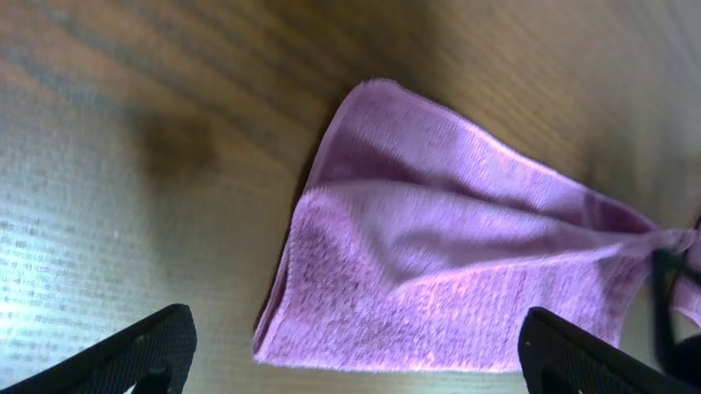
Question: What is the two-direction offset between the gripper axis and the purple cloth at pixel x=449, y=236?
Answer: Right 0.057 m, then down 0.040 m.

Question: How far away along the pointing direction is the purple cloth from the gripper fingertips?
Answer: ~0.107 m.

